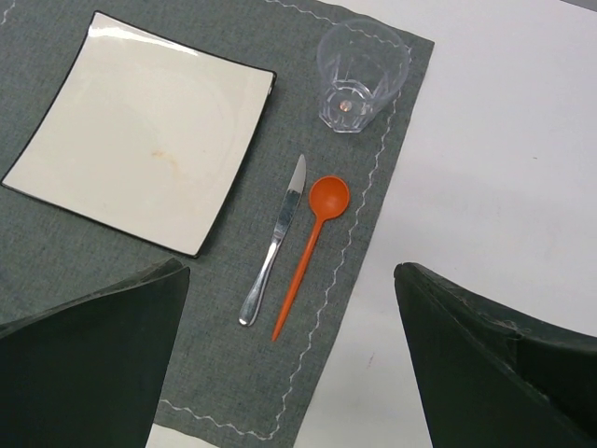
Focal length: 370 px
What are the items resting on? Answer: They are on a dark gray cloth placemat with light wavy stitching.
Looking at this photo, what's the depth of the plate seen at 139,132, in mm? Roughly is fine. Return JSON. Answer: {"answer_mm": 385}
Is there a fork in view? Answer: No, there's no fork.
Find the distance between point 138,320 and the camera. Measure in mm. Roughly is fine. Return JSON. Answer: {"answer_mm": 104}
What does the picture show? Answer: A robot's gripper is above a place setting with a square white plate, a knife, an orange spoon and a clear cup on a gray placemat.
